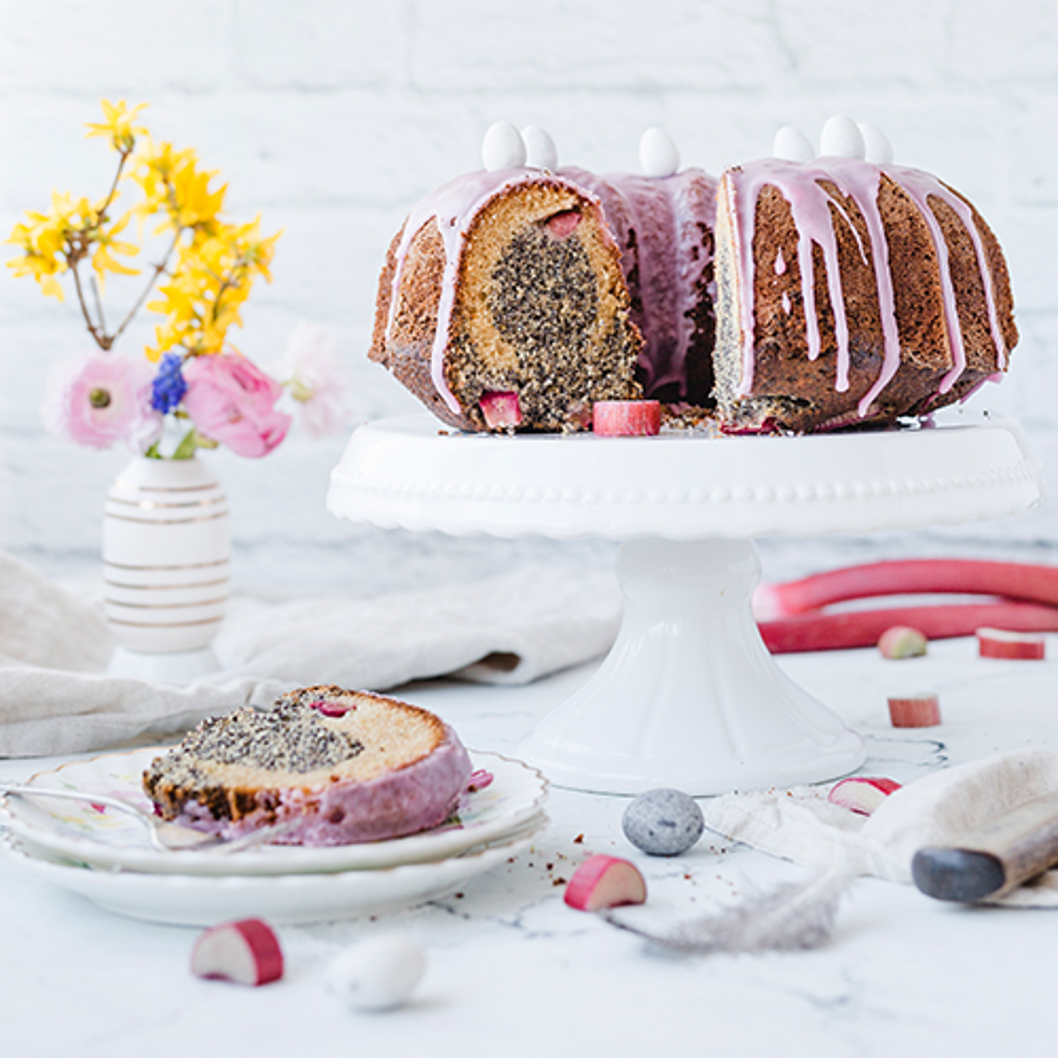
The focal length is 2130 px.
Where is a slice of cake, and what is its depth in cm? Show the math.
Pixel: (314, 771)
Opposite edges: (144, 779), (470, 767)
Size in pixels = √((470 − 144)² + (779 − 767)²) = 326 px
Real size ≈ 10.6 cm
Depth = focal length × real size / size in pixels = 2130 × 10.6 / 326 = 69.3 cm
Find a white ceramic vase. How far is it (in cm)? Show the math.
Pixel: (166, 568)
Opposite edges: (163, 680), (168, 460)
Size in pixels = √((168 − 163)² + (680 − 460)²) = 220 px
Real size ≈ 10.4 cm
Depth = focal length × real size / size in pixels = 2130 × 10.4 / 220 = 100.7 cm
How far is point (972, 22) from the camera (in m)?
1.259
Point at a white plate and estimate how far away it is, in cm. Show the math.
Pixel: (271, 860)
Opposite edges: (5, 822), (538, 813)
Size in pixels = √((538 − 5)² + (822 − 813)²) = 533 px
Real size ≈ 17.3 cm
Depth = focal length × real size / size in pixels = 2130 × 17.3 / 533 = 69.1 cm
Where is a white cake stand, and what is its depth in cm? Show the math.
Pixel: (684, 568)
Opposite edges: (329, 504), (1027, 504)
Size in pixels = 1027 − 329 = 698 px
Real size ≈ 26.2 cm
Depth = focal length × real size / size in pixels = 2130 × 26.2 / 698 = 80.0 cm
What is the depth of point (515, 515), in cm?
76.1
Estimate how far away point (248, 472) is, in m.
1.356
